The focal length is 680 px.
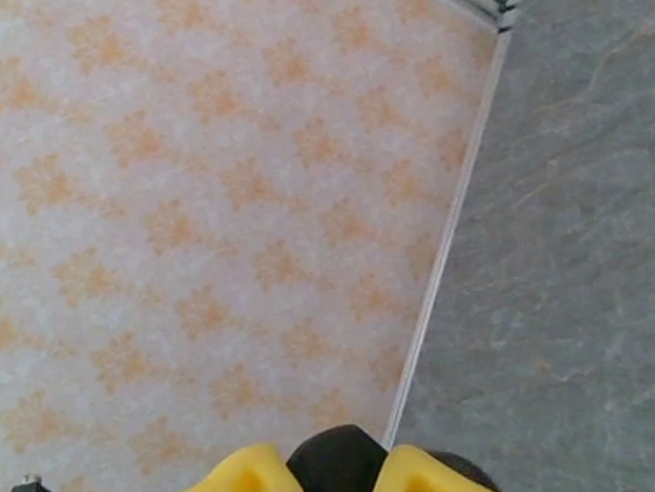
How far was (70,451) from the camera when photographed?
0.66 m

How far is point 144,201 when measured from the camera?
682 millimetres

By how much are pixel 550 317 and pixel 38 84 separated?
1.682 feet

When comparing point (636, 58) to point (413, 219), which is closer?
point (636, 58)

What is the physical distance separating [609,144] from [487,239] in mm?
157

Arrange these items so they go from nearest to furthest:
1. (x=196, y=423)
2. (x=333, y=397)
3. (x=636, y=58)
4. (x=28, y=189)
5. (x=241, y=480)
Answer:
(x=241, y=480) → (x=636, y=58) → (x=28, y=189) → (x=196, y=423) → (x=333, y=397)

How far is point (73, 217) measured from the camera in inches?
25.67

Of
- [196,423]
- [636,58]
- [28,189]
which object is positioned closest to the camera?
[636,58]

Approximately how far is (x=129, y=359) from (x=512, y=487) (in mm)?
382

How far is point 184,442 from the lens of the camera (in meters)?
0.71

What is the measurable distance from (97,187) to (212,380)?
231 millimetres

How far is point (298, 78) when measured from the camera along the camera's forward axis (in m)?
0.75

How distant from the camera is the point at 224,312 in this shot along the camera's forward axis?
2.379ft

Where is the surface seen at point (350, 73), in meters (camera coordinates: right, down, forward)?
(0.027, -0.200, 0.783)

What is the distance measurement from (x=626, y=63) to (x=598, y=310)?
233mm

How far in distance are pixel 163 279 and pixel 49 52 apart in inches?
9.54

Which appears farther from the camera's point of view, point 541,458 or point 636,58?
point 636,58

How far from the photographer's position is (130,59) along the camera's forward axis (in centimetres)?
66.9

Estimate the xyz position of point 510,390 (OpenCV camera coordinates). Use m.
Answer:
(0.164, 0.129, 0.604)

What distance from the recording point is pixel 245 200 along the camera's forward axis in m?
0.73

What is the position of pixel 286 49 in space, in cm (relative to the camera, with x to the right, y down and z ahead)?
(-4.5, -21.7, 74.5)

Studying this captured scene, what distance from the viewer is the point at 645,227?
531mm
